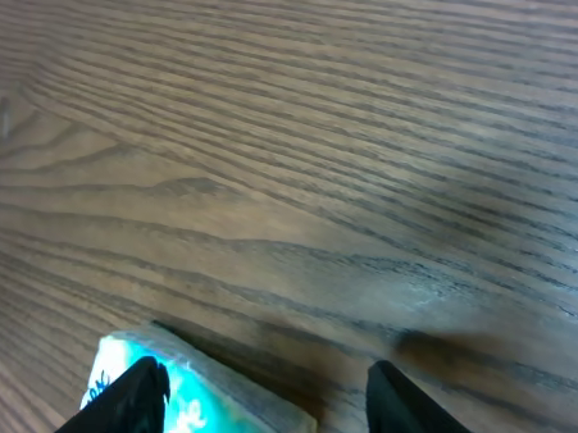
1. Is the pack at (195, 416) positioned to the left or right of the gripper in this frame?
Left
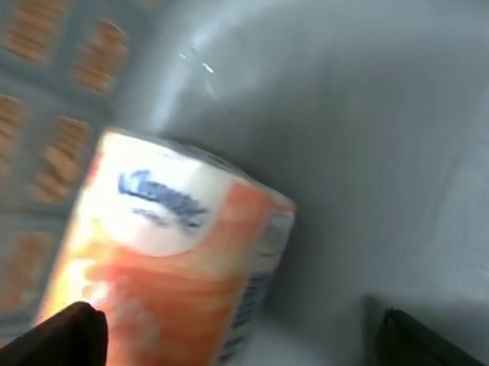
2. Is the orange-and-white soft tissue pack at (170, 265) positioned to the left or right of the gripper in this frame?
Left
